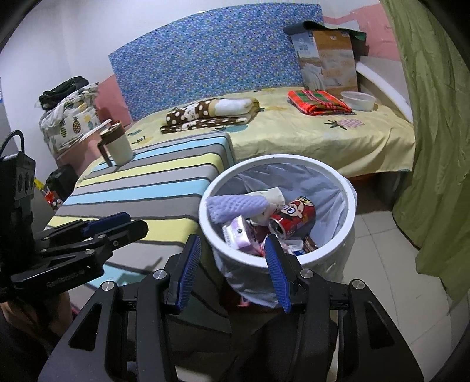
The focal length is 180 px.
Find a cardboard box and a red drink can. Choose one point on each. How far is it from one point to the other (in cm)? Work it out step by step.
Cardboard box: at (325, 56), depth ≈ 74.4 cm
Red drink can: at (296, 214), depth ≈ 30.0 cm
Gap across the image ≈ 100.1 cm
Depth gap = 74.4 − 30.0 = 44.4 cm
Distance = √(gap across the image² + depth gap²) = √(100.1² + 44.4²) = 109.5 cm
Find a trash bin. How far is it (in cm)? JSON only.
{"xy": [299, 175], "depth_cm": 34.4}
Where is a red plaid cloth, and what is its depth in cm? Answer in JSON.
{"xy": [312, 102], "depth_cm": 73.2}
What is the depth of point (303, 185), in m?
0.34
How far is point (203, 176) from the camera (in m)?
0.36
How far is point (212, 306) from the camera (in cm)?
31.0
